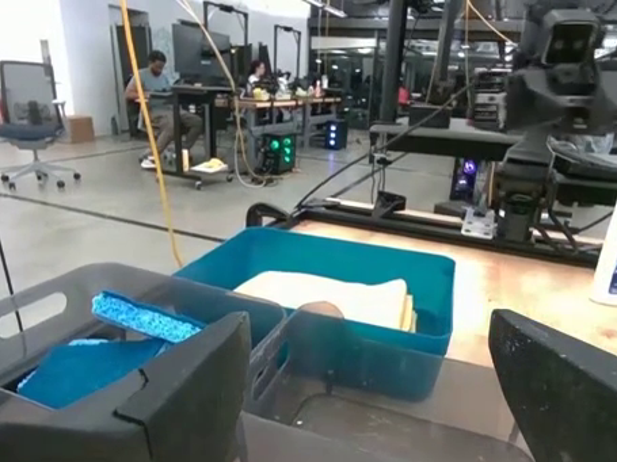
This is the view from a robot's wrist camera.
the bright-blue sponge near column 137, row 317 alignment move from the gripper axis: left by 13.8 centimetres and down by 9.0 centimetres
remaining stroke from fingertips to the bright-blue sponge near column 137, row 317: 16.5 centimetres
